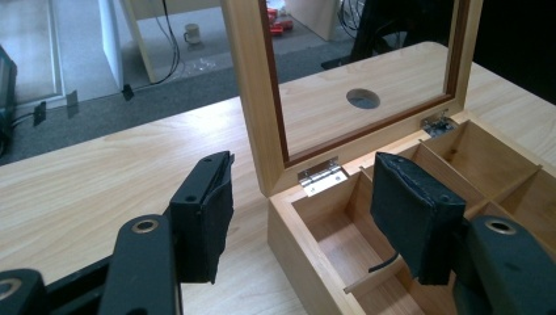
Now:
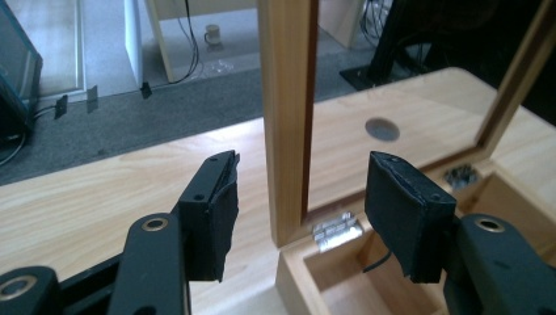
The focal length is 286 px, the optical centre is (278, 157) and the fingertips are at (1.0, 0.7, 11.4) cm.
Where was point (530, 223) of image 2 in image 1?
[505, 164]
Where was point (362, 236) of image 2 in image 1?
[348, 182]
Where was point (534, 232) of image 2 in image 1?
[509, 172]
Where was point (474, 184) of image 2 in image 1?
[451, 133]
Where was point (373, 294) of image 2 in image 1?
[362, 243]
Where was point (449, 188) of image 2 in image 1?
[427, 136]
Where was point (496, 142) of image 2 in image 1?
[467, 92]
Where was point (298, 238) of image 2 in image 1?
[285, 187]
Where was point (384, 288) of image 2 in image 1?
[373, 234]
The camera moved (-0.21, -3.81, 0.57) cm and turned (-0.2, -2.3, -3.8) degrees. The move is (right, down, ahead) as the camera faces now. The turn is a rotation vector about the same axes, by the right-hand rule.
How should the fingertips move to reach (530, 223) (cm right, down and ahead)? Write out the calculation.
Match in image 1: (505, 164)
Lens distortion: small
With the camera's turn undone = (505, 164) rotated by (0.2, 2.3, 3.8) degrees = (523, 179)
Shift in y = 179 - 223 = -44 px
Pixels from centre = 179 - 157 = 22 px
Depth = (focal length * move down - pixels from centre * move ahead) / shift = (286 * (-3.81) - 22 * 0.57) / (-44) = (-1089.66 - 12.54) / (-44) = -1102.2 / (-44) = 25.1 cm
Right of the camera ~ 22.4 cm
Down from the camera ~ 5.9 cm
Offset = (right, down, depth) - fingertips = (22.4, 5.9, 25.1) - (1.0, 0.7, 11.4) = (21.4, 5.2, 13.7) cm
Is that point where the fingertips would close? no
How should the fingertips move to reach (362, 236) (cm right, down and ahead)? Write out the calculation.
Match in image 1: (348, 182)
Lens distortion: small
With the camera's turn undone = (348, 182) rotated by (0.2, 2.3, 3.8) degrees = (358, 186)
Shift in y = 186 - 236 = -50 px
Pixels from centre = 186 - 157 = 29 px
Depth = (focal length * move down - pixels from centre * move ahead) / shift = (286 * (-3.81) - 29 * 0.57) / (-50) = (-1089.66 - 16.53) / (-50) = -1106.19 / (-50) = 22.1 cm
Right of the camera = (x - centre x) * depth / focal length = (362 - 278) * 22.1 / 286 = 6.5 cm
Down from the camera = (y - centre y) * depth / focal length = (236 - 157) * 22.1 / 286 = 6.1 cm
Offset = (right, down, depth) - fingertips = (6.5, 6.1, 22.1) - (1.0, 0.7, 11.4) = (5.5, 5.4, 10.7) cm
Is that point where the fingertips would close? no
